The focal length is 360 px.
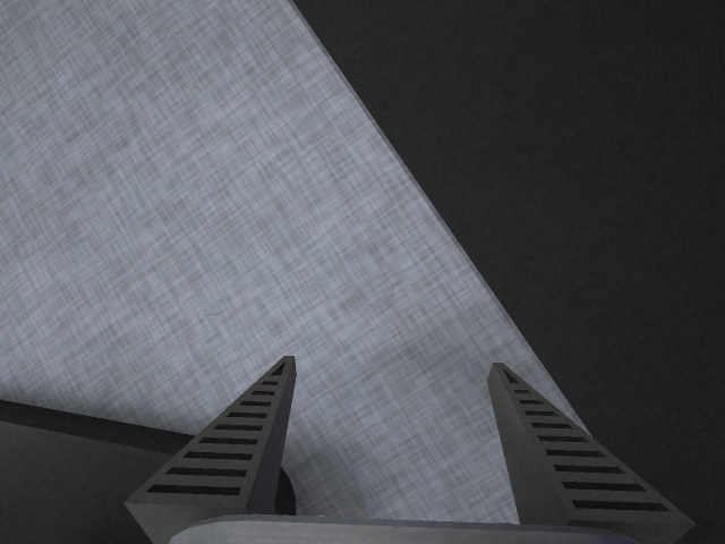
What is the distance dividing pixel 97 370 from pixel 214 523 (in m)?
0.137

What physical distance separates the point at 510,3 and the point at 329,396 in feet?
3.026

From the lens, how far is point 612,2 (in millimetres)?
730

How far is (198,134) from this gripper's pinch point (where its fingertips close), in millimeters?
129

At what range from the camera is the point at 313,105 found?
152 millimetres

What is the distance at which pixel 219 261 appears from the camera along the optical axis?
0.156 m

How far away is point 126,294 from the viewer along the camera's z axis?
162 mm

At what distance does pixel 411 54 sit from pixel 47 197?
0.797 m

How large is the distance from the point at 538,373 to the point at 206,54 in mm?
190

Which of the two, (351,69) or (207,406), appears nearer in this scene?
(207,406)

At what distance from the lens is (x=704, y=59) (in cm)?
70.2

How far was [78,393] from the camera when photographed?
16.5 centimetres

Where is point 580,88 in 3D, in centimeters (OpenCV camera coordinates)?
(44.0, -36.9, 73.4)

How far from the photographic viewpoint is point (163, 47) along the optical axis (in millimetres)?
163

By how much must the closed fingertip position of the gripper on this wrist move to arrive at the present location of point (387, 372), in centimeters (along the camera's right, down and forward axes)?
(0.0, 0.6, 1.7)

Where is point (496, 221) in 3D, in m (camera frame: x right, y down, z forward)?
(0.277, -0.104, 0.752)

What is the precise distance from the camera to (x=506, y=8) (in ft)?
2.495

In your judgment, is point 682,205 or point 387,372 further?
point 682,205

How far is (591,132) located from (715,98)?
0.739 feet

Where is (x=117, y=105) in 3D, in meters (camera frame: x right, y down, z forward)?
(-0.112, -0.076, 0.166)

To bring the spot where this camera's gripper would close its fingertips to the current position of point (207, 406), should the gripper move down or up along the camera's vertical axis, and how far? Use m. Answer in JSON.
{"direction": "down", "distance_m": 0.023}

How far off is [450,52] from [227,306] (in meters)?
0.823

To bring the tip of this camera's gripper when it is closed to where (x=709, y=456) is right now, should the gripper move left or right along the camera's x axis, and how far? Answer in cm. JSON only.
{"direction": "right", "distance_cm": 64.0}

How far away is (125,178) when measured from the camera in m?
0.164
